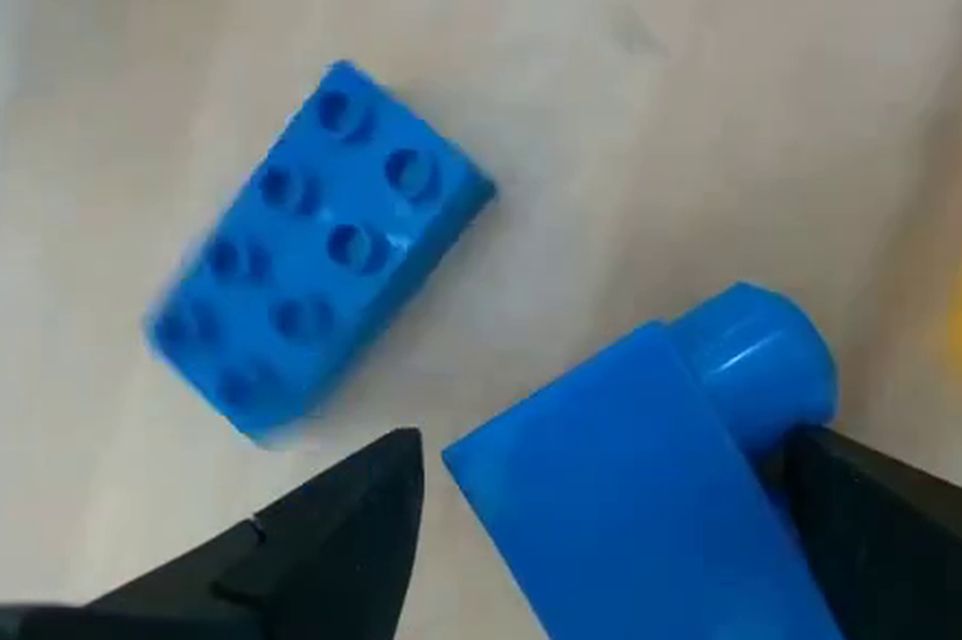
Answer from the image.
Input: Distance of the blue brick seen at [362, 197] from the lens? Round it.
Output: 0.12 m
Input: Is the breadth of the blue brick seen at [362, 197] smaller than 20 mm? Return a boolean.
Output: false
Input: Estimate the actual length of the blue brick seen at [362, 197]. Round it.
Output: 0.06 m
